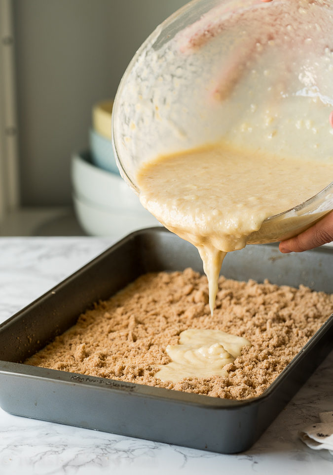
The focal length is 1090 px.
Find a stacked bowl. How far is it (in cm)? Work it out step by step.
Pixel: (104, 185)
Endpoints: (93, 107), (115, 238)
Size in pixels = √((115 − 93)² + (238 − 107)²) = 133 px
Physical size ≈ 18.2 cm
Depth = focal length × physical size / size in pixels = 1090 × 18.2 / 133 = 149.2 cm
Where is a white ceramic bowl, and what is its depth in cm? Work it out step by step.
Pixel: (109, 219)
Endpoints: (76, 213), (161, 225)
Size in pixels = √((161 − 76)² + (225 − 213)²) = 86 px
Physical size ≈ 11.7 cm
Depth = focal length × physical size / size in pixels = 1090 × 11.7 / 86 = 148.3 cm
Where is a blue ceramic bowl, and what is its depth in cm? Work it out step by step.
Pixel: (102, 152)
Endpoints: (91, 128), (112, 172)
Size in pixels = √((112 − 91)² + (172 − 128)²) = 49 px
Physical size ≈ 6.7 cm
Depth = focal length × physical size / size in pixels = 1090 × 6.7 / 49 = 149.0 cm
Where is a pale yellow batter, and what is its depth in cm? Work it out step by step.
Pixel: (201, 355)
Endpoints: (155, 374), (247, 340)
Size in pixels = √((247 − 155)² + (374 − 340)²) = 98 px
Physical size ≈ 9.5 cm
Depth = focal length × physical size / size in pixels = 1090 × 9.5 / 98 = 105.7 cm
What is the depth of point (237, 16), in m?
1.08
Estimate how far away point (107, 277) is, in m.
1.17
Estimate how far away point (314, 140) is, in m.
1.07
